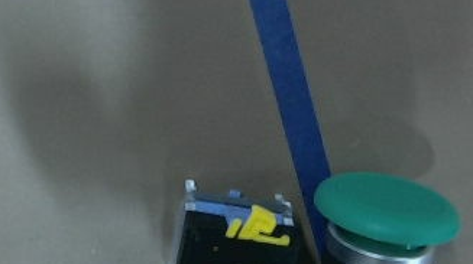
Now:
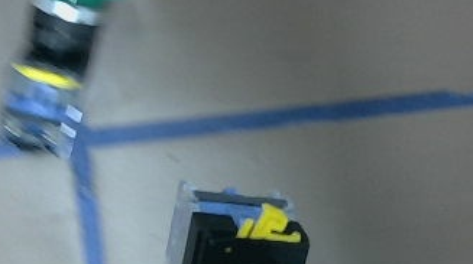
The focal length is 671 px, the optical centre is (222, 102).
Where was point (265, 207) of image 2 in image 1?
moved
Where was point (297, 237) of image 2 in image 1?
moved
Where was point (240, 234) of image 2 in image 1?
moved
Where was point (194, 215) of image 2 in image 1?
moved
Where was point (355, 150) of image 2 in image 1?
out of view
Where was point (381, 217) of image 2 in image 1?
out of view
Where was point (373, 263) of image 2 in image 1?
out of view
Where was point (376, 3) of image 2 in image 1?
out of view
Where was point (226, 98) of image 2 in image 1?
out of view
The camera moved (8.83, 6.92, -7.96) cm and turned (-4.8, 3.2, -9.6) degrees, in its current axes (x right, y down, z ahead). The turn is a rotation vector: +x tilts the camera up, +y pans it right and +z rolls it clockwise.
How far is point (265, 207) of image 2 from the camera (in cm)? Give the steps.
Same point in image 1: it moved, so can't triangulate
Depth ≈ 18.0 cm
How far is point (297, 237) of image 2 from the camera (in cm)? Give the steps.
Same point in image 1: it moved, so can't triangulate
Depth ≈ 17.6 cm
